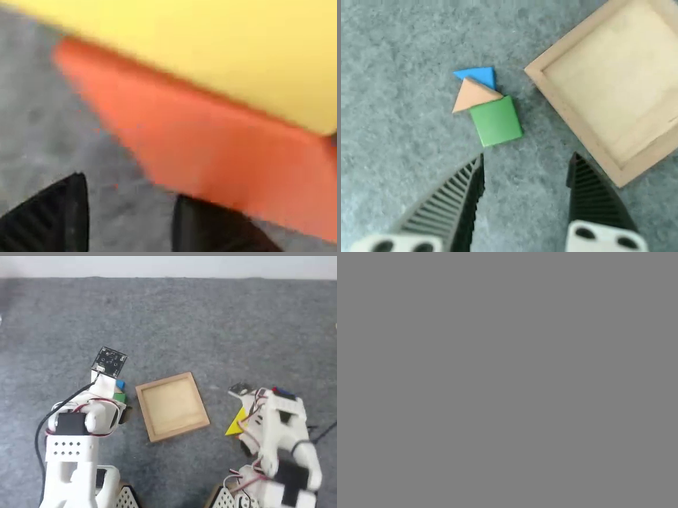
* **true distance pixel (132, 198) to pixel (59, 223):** 0.022 metres
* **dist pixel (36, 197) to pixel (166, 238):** 0.037 metres
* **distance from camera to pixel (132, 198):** 0.124 metres
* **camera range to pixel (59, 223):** 0.108 metres
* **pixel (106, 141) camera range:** 0.115 metres
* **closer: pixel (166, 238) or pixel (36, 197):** pixel (36, 197)
